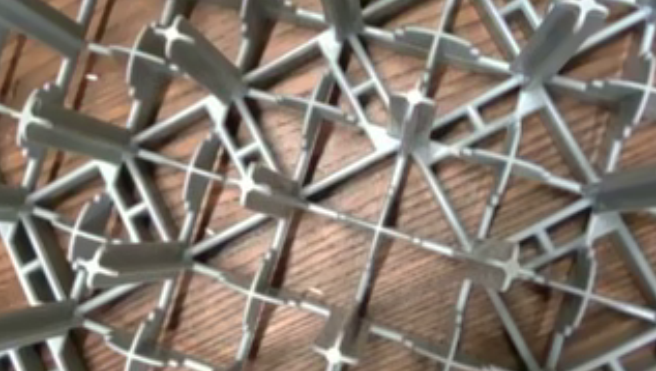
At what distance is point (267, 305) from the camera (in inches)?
10.77

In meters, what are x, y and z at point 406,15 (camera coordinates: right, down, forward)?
(0.031, -0.069, 0.275)

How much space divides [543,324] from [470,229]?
0.044 meters

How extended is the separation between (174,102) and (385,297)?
119 millimetres

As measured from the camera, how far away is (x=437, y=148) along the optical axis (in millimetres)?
264

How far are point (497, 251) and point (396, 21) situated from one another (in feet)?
0.327

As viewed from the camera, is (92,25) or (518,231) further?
(92,25)

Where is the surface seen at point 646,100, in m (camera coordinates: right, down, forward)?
(0.110, -0.030, 0.242)

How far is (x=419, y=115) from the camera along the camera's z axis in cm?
21.6

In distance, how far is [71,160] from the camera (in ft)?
0.935

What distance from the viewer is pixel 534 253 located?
0.856 feet

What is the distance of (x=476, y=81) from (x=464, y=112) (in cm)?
1.5

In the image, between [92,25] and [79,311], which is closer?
[79,311]

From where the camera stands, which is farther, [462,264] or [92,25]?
[92,25]

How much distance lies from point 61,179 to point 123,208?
0.031m

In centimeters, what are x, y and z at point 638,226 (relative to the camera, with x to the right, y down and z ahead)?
(11.5, 1.5, 26.0)

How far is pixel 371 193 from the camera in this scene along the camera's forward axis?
270 mm

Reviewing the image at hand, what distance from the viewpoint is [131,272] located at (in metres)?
0.212

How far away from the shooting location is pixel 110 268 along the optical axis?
0.646ft

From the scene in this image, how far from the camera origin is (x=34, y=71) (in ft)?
0.967

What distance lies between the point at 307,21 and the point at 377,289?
11.1 centimetres
